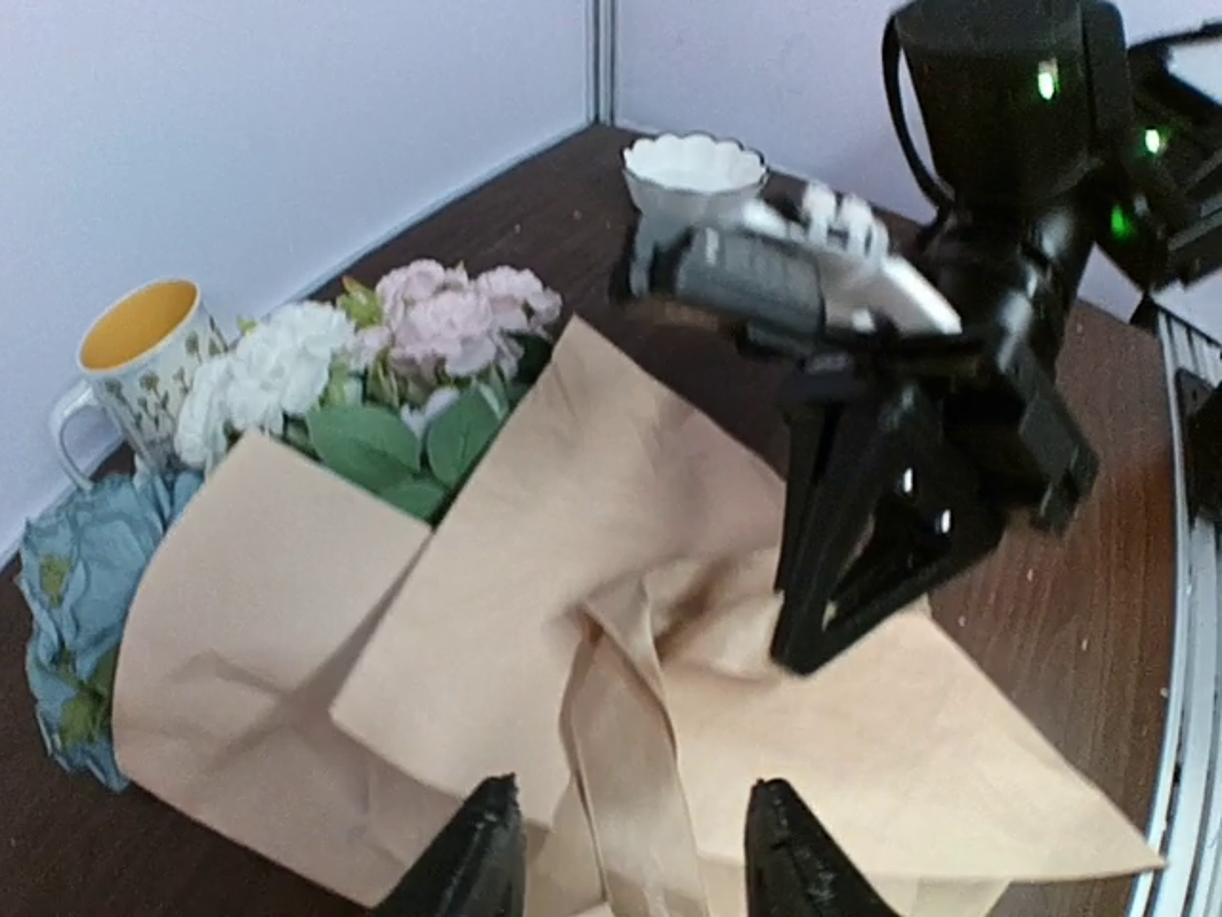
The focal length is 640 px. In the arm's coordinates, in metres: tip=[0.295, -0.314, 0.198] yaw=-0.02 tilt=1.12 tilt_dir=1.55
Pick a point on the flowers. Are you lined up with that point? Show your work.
Flowers: at (430, 325)
Going straight down, the gripper lands at: (630, 885)
Offset right in the image ~ -0.110 m
Offset up in the image ~ 0.255 m
Image right, in the arm's axes = (cos(yaw), sin(yaw)) = (cos(-0.02), sin(-0.02)) = (1.000, -0.020)
Image up, in the arm's axes = (-sin(yaw), cos(yaw)) = (0.020, 1.000)
Move = offset right * image right + offset up * image up = -0.110 * (1.000, -0.020) + 0.255 * (0.020, 1.000) = (-0.105, 0.257) m
New position = tip + move = (0.295, -0.314) + (-0.105, 0.257) = (0.190, -0.057) m
Distance to move = sqrt((-0.105)**2 + 0.257**2) = 0.278 m
Lined up (within 0.02 m)? 0.278 >= 0.02, so no
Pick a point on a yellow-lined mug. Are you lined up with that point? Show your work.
Yellow-lined mug: at (130, 344)
Going straight down, the gripper lands at: (630, 885)
Offset right in the image ~ -0.306 m
Offset up in the image ~ 0.236 m
Image right, in the arm's axes = (cos(yaw), sin(yaw)) = (cos(-0.02), sin(-0.02)) = (1.000, -0.020)
Image up, in the arm's axes = (-sin(yaw), cos(yaw)) = (0.020, 1.000)
Move = offset right * image right + offset up * image up = -0.306 * (1.000, -0.020) + 0.236 * (0.020, 1.000) = (-0.301, 0.242) m
New position = tip + move = (0.295, -0.314) + (-0.301, 0.242) = (-0.006, -0.072) m
Distance to move = sqrt((-0.301)**2 + 0.242**2) = 0.386 m
Lined up (within 0.02 m)? 0.386 >= 0.02, so no
